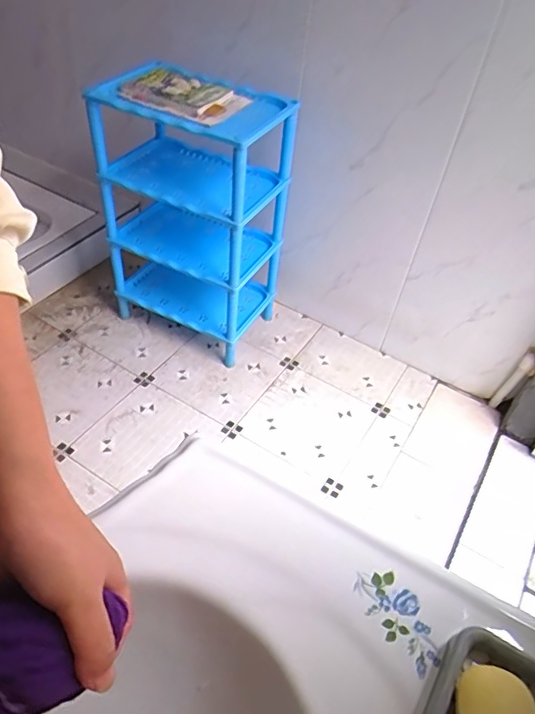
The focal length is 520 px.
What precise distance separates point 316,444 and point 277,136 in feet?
2.494

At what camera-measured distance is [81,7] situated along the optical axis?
1544 mm

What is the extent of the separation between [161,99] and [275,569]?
1070mm

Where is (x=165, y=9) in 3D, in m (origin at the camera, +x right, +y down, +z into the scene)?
(-0.279, -0.947, 1.420)

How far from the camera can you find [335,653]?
1.082 feet

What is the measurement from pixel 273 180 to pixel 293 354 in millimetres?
521

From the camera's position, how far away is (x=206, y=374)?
4.845 feet

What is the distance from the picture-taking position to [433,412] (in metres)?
1.440

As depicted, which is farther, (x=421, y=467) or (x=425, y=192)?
(x=421, y=467)

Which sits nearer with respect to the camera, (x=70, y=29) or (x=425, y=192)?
(x=425, y=192)

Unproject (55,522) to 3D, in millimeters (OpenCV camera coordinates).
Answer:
(-110, 86, 270)

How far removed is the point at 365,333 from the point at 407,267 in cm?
29.3

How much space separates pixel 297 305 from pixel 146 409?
1.985ft

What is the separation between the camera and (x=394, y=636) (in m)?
0.340

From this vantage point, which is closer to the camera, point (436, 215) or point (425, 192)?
point (425, 192)

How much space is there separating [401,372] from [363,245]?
0.395 meters

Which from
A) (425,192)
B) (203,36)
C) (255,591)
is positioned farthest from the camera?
(203,36)

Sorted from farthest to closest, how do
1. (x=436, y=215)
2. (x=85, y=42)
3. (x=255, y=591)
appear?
(x=85, y=42)
(x=436, y=215)
(x=255, y=591)

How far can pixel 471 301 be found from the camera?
4.254 feet

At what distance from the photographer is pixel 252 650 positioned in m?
0.358

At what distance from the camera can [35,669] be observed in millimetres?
246

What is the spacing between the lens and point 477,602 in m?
0.358

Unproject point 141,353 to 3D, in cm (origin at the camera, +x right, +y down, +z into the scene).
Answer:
(-37.0, -1.1, 152.3)
